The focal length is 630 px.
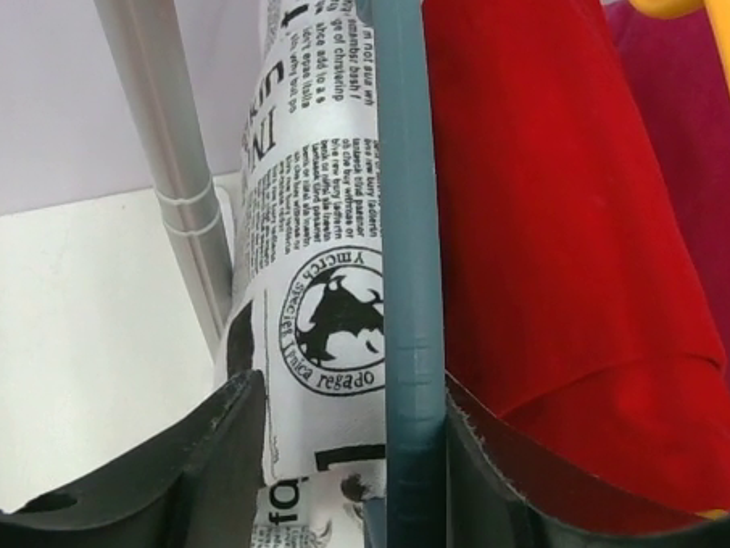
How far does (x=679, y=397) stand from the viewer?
0.584ft

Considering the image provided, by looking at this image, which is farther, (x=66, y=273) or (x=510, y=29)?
(x=66, y=273)

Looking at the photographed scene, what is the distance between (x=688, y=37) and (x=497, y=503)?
0.289m

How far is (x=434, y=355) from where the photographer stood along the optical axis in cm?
11.6

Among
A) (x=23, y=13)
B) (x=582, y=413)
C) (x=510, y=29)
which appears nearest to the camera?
(x=582, y=413)

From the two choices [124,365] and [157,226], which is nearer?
[124,365]

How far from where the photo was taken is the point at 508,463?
8.8 cm

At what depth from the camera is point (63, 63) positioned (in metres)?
0.419

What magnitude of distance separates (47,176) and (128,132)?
0.266ft

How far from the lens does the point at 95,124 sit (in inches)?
18.64

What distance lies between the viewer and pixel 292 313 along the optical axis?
0.180 m

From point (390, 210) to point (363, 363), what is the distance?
0.062 meters

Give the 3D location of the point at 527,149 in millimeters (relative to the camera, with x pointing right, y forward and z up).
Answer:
(55, 216, 42)

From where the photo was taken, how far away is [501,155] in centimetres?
22.0

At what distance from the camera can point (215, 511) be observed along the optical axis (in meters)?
0.096

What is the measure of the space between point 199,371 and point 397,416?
39.1 cm

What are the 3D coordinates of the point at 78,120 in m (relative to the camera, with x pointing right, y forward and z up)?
(-0.215, 0.465, 0.115)

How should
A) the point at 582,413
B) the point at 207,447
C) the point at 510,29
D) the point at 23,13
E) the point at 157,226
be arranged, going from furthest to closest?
the point at 157,226, the point at 23,13, the point at 510,29, the point at 582,413, the point at 207,447

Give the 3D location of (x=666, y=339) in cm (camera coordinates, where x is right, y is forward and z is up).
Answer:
(8.7, 18.4, -1.9)

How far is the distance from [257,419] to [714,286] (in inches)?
9.77

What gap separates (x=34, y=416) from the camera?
0.450 meters

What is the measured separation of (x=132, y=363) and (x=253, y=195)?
31.9 cm

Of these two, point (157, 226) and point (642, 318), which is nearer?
point (642, 318)
